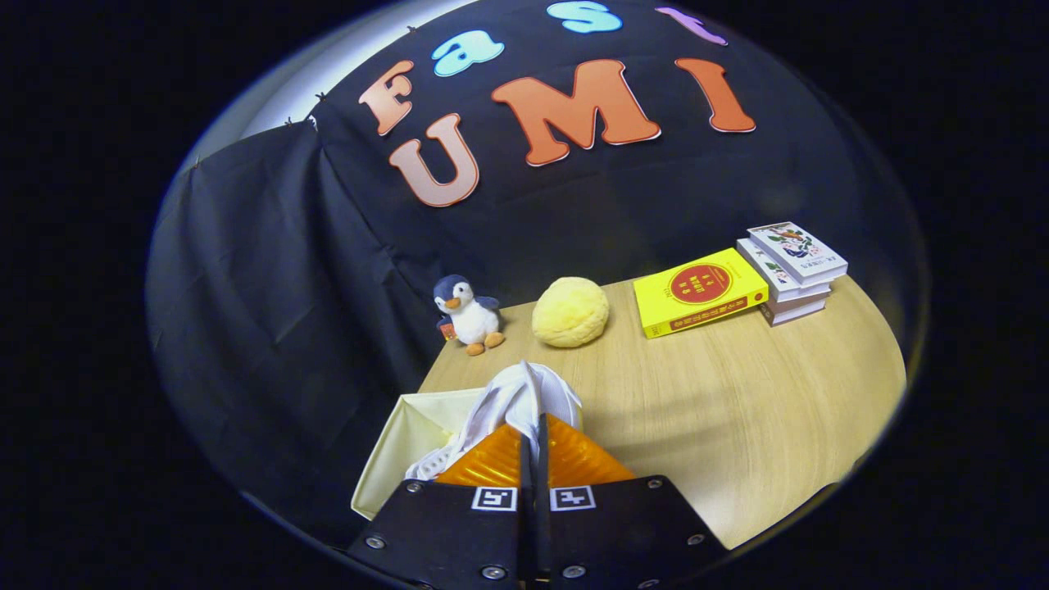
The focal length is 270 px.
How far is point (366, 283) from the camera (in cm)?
89.3
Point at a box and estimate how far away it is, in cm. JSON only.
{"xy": [701, 292], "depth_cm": 44.4}
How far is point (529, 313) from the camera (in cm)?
71.8
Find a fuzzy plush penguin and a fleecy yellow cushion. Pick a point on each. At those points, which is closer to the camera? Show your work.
Fuzzy plush penguin: pixel (471, 310), depth ≈ 64.7 cm
Fleecy yellow cushion: pixel (569, 314), depth ≈ 50.4 cm
Compare the depths: 50.4 < 64.7
Closer: fleecy yellow cushion
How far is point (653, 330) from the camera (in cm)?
46.1
